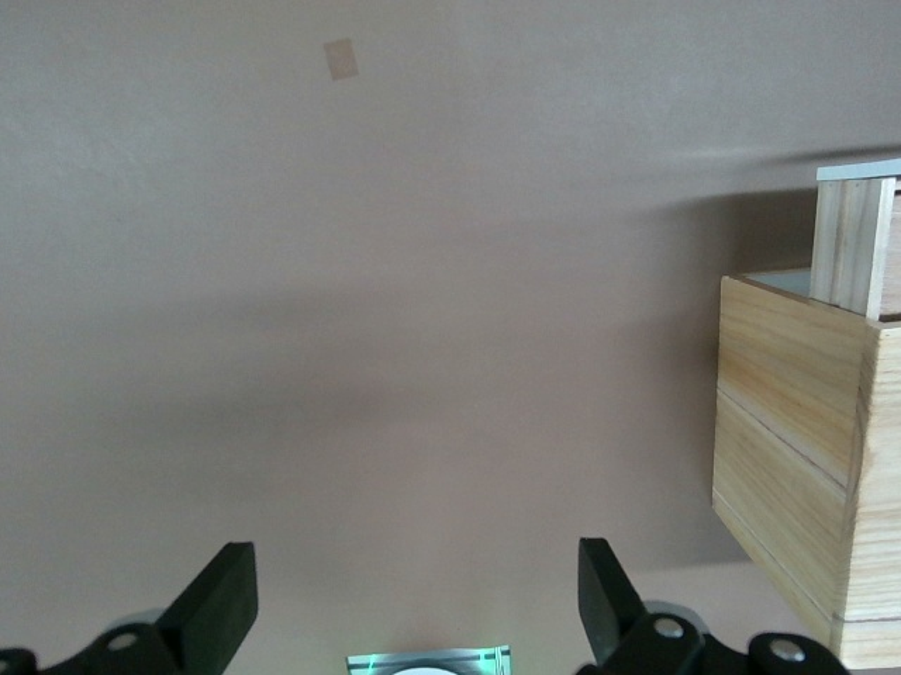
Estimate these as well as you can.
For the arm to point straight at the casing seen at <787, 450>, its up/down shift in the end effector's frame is 1.7 inches down.
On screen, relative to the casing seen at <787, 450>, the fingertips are lower.
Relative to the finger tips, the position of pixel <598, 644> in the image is lower.
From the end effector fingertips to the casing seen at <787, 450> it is 14.8 inches.
